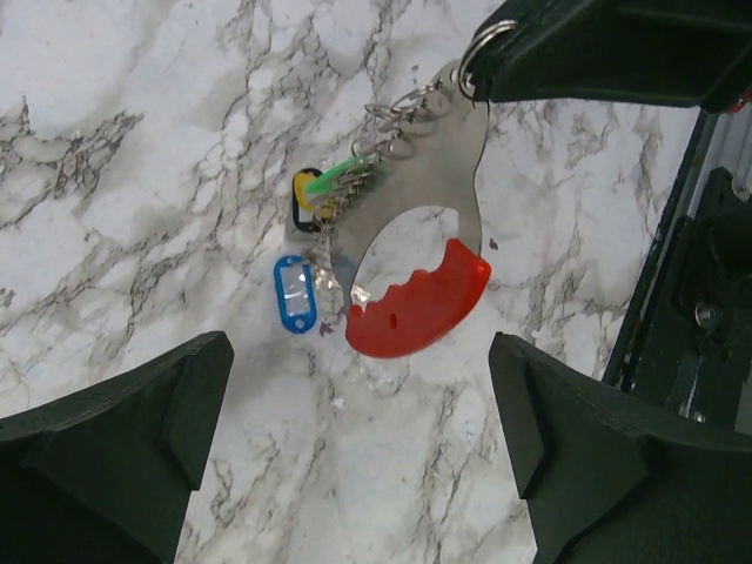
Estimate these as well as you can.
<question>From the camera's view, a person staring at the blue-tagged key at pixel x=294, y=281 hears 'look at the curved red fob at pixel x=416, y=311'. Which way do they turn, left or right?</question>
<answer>Right.</answer>
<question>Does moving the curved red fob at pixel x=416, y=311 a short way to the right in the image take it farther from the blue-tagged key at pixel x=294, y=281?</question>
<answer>Yes.</answer>
